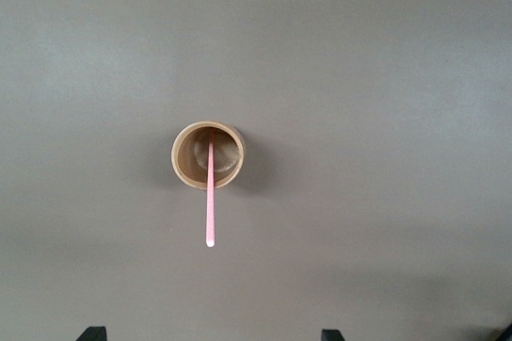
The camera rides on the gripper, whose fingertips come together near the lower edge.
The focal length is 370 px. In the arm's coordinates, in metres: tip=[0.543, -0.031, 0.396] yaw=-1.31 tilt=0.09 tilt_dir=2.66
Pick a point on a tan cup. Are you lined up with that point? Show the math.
Tan cup: at (187, 158)
Spot straight below the gripper: (247, 197)
Offset right in the picture: about -0.077 m
Offset up in the picture: about 0.062 m
Picture right, in the arm's axes = (cos(yaw), sin(yaw)) = (cos(-1.31), sin(-1.31)) = (0.258, -0.966)
Picture up, in the arm's axes = (-sin(yaw), cos(yaw)) = (0.966, 0.258)
Move = offset right * picture right + offset up * picture up = -0.077 * (0.258, -0.966) + 0.062 * (0.966, 0.258) = (0.040, 0.090) m
Goal = tip + move = (0.543, -0.031) + (0.040, 0.090) = (0.583, 0.059) m
Length of the move = sqrt(0.040^2 + 0.090^2) = 0.098 m
Lined up (within 0.02 m)? 0.098 >= 0.02, so no
